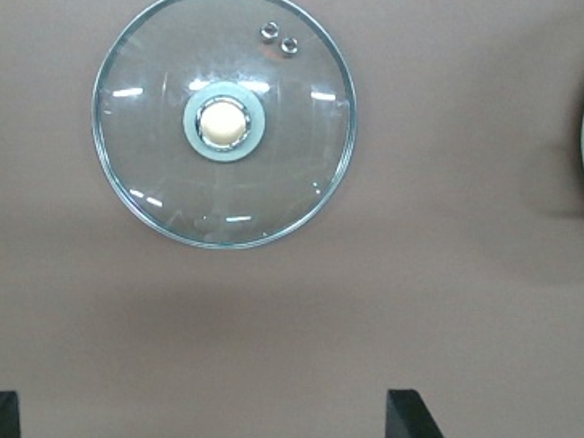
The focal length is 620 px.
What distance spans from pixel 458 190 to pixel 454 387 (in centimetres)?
19.7

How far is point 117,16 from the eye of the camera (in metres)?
0.53

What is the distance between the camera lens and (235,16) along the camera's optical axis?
540 millimetres

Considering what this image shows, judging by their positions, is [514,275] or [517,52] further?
[514,275]

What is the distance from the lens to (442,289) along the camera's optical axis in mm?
614

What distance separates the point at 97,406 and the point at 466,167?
1.386ft

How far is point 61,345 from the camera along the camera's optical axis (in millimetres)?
595

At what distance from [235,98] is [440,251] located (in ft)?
0.81

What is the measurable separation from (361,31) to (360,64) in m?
0.03

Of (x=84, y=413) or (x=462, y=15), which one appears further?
(x=84, y=413)

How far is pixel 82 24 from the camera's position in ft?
1.74

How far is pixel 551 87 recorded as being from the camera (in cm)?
57.8

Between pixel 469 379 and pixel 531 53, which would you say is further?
pixel 469 379

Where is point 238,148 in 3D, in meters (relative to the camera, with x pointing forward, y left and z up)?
(0.526, 0.046, 0.061)

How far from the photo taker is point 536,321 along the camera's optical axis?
0.63 m

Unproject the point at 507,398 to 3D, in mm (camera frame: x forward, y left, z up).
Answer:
(645, -211, -176)

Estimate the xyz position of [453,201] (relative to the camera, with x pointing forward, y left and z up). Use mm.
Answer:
(595, -150, 18)

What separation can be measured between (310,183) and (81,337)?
26.5 centimetres

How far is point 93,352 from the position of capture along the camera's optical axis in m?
0.60

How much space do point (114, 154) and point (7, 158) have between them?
3.91 inches

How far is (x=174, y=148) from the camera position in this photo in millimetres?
562
